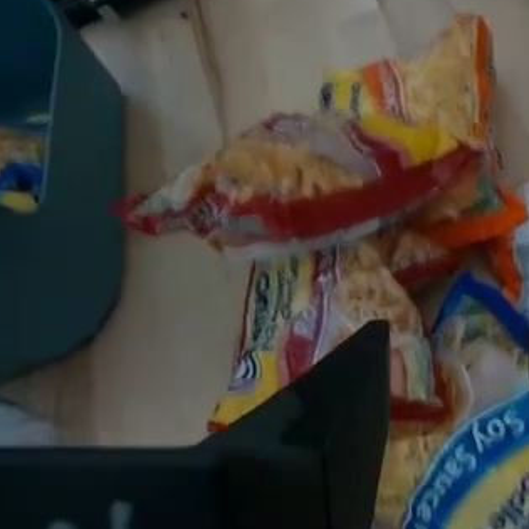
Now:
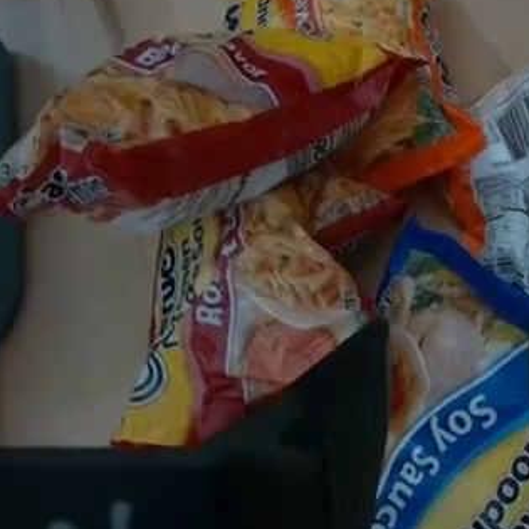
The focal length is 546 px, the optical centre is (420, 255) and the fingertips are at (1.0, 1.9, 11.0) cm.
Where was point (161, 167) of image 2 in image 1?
[305, 216]
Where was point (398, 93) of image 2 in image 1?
[463, 173]
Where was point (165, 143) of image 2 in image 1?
[310, 199]
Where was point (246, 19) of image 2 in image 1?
[340, 98]
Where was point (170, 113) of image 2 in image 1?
[314, 178]
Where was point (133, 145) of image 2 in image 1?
[293, 199]
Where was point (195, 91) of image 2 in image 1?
[328, 162]
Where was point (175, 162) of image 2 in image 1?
[313, 213]
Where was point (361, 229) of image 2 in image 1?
[424, 275]
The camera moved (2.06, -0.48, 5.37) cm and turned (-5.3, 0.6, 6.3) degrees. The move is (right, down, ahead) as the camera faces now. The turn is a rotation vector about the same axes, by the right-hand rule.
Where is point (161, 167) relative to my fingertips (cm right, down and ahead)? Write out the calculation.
In image 1: (305, 216)
Lens distortion: small
Without the rotation = (305, 216) rotated by (5.3, -0.6, -6.3) degrees = (291, 178)
Shift in x = 291 - 161 = 130 px
Pixels from centre = 291 - 420 = -129 px
Depth = (focal length · move right - pixels from centre · move ahead) / shift = (546 · 2.06 - (-129) · 5.37) / 130 = (1124.76 - (-692.73)) / 130 = 1817.49 / 130 = 14.0 cm
Right of the camera = (x - centre x) · depth / focal length = (161 - 420) · 14.0 / 546 = -6.6 cm
Down from the camera = (y - centre y) · depth / focal length = (167 - 255) · 14.0 / 546 = -2.3 cm
From the fingertips = (right, down, depth) - fingertips = (-6.6, -2.3, 14.0) - (1.0, 1.9, 11.0) = (-7.6, -4.2, 3.0) cm
Would the fingertips close on that exact spot? no
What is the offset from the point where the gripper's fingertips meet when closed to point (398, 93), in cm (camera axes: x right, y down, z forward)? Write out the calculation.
In image 1: (463, 173)
Lens distortion: small
Without the rotation = (463, 173) rotated by (5.3, -0.6, -6.3) degrees = (446, 117)
Shift in x = 446 - 398 = 48 px
Pixels from centre = 446 - 420 = 26 px
Depth = (focal length · move right - pixels from centre · move ahead) / shift = (546 · 2.06 - 26 · 5.37) / 48 = (1124.76 - 139.62) / 48 = 985.14 / 48 = 20.5 cm
Right of the camera = (x - centre x) · depth / focal length = (398 - 420) · 20.5 / 546 = -0.8 cm
Down from the camera = (y - centre y) · depth / focal length = (93 - 255) · 20.5 / 546 = -6.1 cm
From the fingertips = (right, down, depth) - fingertips = (-0.8, -6.1, 20.5) - (1.0, 1.9, 11.0) = (-1.8, -8.0, 9.5) cm
Would the fingertips close on that exact spot? no
